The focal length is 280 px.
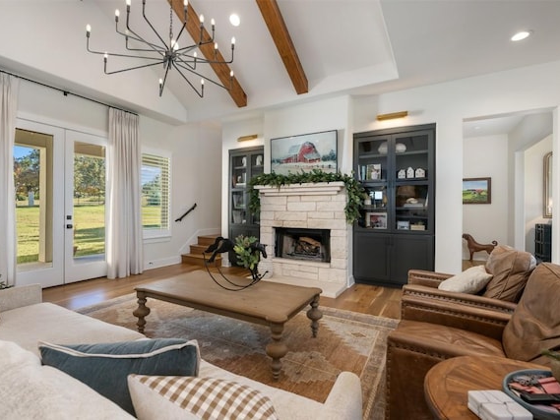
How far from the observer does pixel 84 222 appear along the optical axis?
452cm

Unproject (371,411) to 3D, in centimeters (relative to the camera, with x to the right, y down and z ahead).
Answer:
(54, 120, 171)

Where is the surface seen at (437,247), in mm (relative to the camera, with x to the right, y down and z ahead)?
(2257, 537, 4144)

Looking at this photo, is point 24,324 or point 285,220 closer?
point 24,324

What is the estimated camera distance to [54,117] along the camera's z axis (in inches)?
162

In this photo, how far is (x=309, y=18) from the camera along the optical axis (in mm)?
3758

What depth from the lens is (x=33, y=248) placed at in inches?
158

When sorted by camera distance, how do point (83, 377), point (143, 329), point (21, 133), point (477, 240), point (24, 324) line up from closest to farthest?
point (83, 377), point (24, 324), point (143, 329), point (21, 133), point (477, 240)

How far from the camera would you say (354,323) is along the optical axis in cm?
299

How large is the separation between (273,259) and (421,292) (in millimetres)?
3088

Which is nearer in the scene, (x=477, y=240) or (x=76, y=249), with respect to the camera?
(x=76, y=249)

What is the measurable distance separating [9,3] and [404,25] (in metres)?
4.58

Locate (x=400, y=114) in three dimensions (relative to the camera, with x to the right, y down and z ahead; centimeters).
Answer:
(178, -142, 426)

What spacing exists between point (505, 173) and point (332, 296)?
18.1 ft

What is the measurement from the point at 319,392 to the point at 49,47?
5068 millimetres

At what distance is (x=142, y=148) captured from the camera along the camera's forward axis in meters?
5.35

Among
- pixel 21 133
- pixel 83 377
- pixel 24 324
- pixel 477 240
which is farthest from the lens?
pixel 477 240

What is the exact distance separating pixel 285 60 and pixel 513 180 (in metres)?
5.58

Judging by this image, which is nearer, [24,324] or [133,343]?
[133,343]

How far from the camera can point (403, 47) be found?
3263 mm

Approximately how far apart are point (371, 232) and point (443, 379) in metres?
3.58

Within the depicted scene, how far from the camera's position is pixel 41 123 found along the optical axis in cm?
398

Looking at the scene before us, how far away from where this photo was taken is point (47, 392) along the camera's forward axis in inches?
22.9
